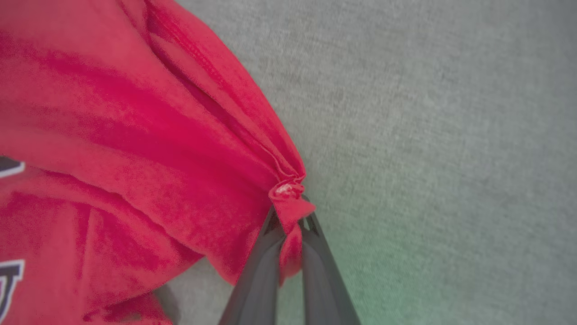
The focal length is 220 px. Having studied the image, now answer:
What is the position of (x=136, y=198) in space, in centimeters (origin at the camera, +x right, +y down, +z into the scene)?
(-6.1, 1.5, 8.9)

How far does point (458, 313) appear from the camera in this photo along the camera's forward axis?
0.094m

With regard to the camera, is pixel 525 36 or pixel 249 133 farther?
pixel 525 36

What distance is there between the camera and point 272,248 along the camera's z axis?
0.223ft

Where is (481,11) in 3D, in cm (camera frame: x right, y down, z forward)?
(10.5, -8.1, 11.5)

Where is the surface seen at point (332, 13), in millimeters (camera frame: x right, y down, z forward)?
(22, -74, 110)

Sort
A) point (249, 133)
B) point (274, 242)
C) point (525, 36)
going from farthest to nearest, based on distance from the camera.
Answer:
point (525, 36) → point (249, 133) → point (274, 242)

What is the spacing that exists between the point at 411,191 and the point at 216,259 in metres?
0.087

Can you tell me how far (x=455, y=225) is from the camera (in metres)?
0.097

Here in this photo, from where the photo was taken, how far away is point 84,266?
8.8cm

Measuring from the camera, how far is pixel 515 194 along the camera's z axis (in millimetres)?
100

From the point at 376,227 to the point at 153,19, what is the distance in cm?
14.0

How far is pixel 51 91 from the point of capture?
0.097m

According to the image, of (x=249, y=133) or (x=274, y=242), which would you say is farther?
(x=249, y=133)

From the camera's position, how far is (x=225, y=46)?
10.0cm

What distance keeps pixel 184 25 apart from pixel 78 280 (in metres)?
0.119

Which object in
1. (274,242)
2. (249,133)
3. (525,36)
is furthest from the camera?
(525,36)

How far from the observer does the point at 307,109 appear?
0.102m

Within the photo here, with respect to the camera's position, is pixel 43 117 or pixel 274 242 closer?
pixel 274 242

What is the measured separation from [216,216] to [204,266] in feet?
0.074

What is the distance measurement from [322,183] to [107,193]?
0.091 meters

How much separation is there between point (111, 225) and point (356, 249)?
104 millimetres

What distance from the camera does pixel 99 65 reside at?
96mm
